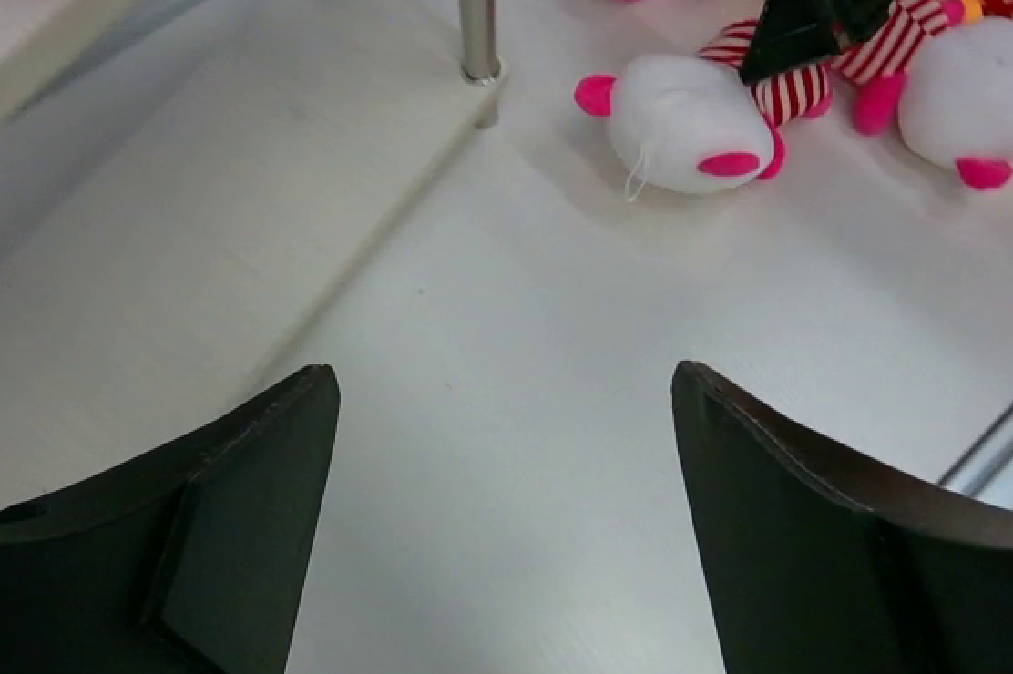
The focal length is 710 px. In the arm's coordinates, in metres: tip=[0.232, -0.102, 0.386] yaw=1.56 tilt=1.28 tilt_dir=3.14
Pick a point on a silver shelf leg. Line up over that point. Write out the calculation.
Silver shelf leg: pixel (485, 66)
Going straight down, the gripper lands at: (529, 530)
Gap right in the image ≈ -0.026 m
Gap up in the image ≈ 0.316 m
Image right, in the arm's axes = (cos(yaw), sin(yaw)) = (cos(1.56), sin(1.56)) = (0.011, 1.000)
Image up, in the arm's axes = (-sin(yaw), cos(yaw)) = (-1.000, 0.011)
Move = gap right × image right + gap up × image up = -0.026 × (0.011, 1.000) + 0.316 × (-1.000, 0.011) = (-0.316, -0.023) m
Target = tip + move = (0.232, -0.102) + (-0.316, -0.023) = (-0.084, -0.125) m
Length of the move = √((-0.316)² + (-0.023)²) = 0.317 m
Already lined up (within 0.02 m)? 0.317 ≥ 0.02, so no
